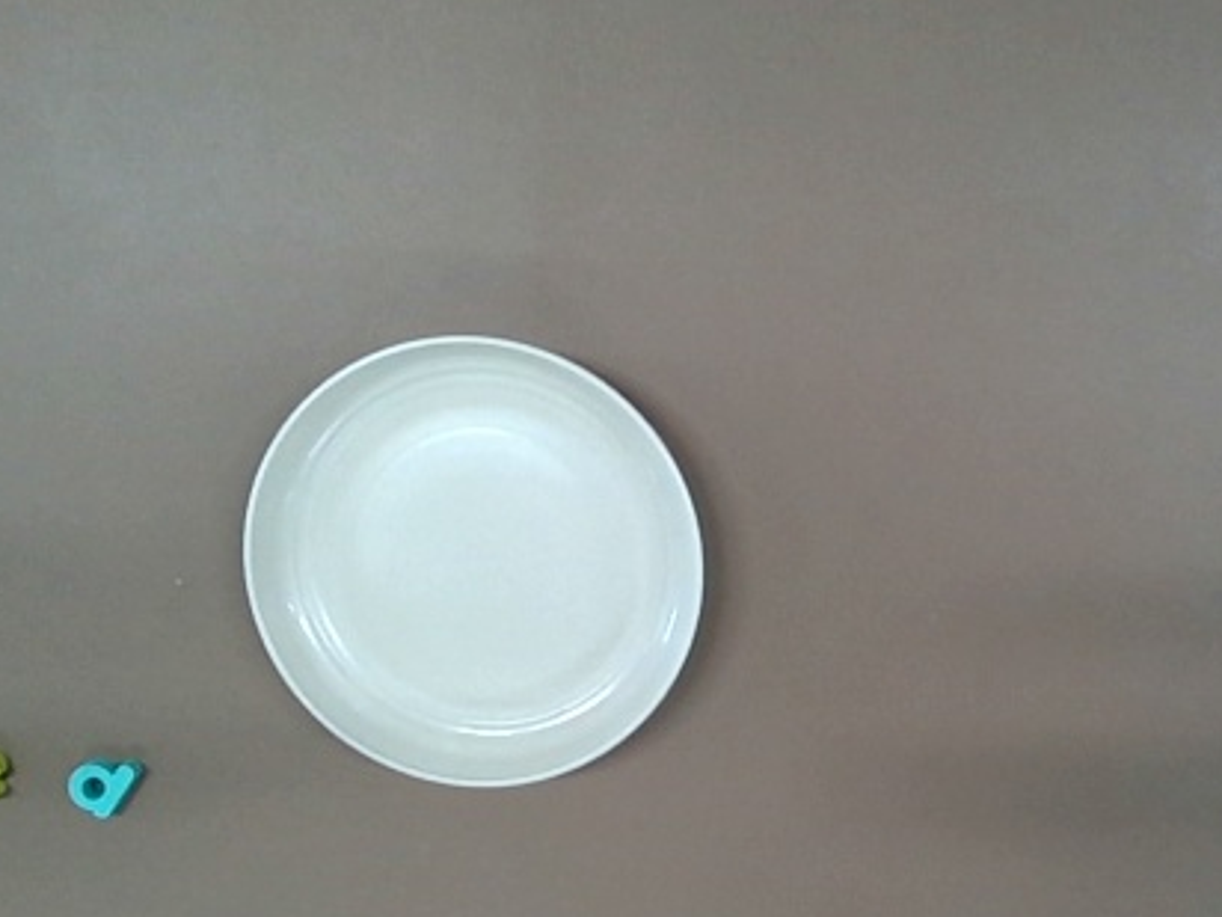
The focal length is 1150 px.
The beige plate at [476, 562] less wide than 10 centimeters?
No.
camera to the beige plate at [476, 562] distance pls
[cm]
51.4 centimeters.
